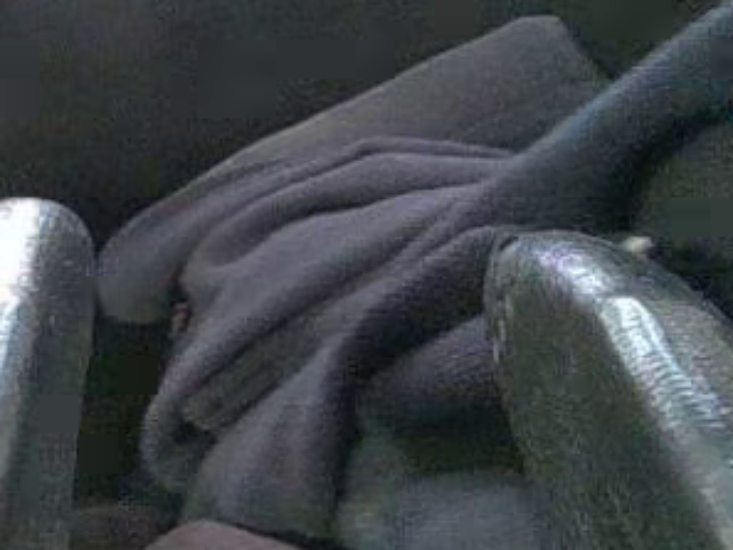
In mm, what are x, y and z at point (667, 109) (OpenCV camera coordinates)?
(35, -20, 123)

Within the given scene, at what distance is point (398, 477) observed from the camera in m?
0.130

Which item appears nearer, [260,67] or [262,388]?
[262,388]

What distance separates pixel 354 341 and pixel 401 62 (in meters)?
0.159

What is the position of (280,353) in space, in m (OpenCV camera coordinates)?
(-0.015, 0.013, 0.175)

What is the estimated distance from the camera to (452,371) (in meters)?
0.123

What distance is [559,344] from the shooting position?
0.284 ft

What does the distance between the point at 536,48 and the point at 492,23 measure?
0.017 meters

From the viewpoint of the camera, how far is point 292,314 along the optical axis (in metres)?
0.181

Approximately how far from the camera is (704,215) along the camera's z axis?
0.118 meters

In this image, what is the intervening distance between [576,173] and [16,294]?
0.246 ft

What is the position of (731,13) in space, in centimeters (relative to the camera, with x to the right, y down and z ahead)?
(4.2, -3.1, 12.2)

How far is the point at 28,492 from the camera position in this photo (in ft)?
0.207

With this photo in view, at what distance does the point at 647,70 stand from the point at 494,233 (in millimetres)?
27

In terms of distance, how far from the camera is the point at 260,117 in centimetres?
29.1

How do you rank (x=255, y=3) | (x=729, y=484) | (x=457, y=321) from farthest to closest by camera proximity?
(x=255, y=3) → (x=457, y=321) → (x=729, y=484)

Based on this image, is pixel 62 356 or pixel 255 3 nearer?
pixel 62 356

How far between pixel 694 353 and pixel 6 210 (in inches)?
2.20

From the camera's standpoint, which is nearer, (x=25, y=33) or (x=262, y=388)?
(x=262, y=388)

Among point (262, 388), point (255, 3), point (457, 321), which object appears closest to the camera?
point (457, 321)

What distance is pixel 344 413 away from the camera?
0.137 metres

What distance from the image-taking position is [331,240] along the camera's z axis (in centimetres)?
18.9

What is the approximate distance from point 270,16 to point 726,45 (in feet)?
0.561
